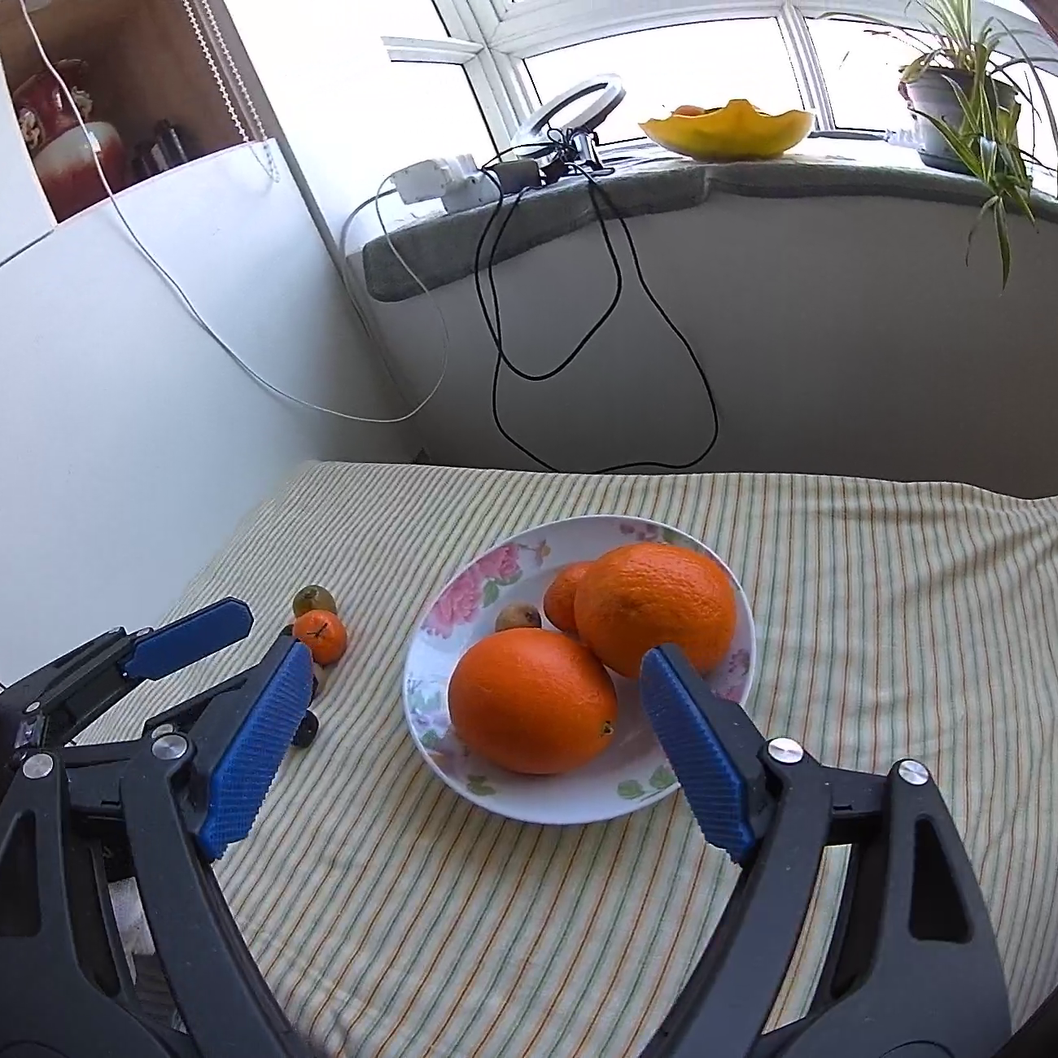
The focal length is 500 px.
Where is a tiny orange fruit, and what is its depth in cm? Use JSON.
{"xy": [321, 630], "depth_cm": 31.2}
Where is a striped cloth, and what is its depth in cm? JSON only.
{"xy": [525, 938], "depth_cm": 15.4}
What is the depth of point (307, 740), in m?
0.270
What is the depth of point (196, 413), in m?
0.465
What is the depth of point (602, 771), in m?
0.193
